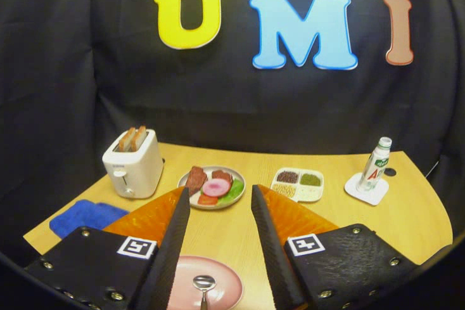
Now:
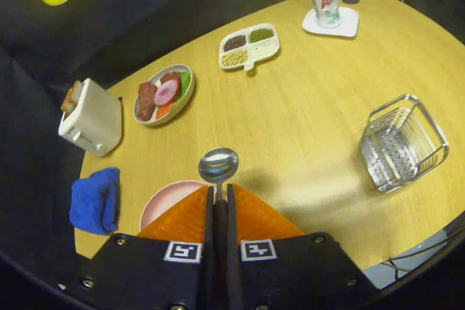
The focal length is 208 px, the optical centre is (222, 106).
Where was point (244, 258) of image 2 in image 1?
on the gripper
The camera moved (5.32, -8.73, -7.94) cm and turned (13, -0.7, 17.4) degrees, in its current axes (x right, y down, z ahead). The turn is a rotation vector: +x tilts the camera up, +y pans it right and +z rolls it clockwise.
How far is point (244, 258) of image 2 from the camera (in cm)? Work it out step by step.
Same point in image 1: it moves with the camera, so can't triangulate
Depth ~ 5.7 cm
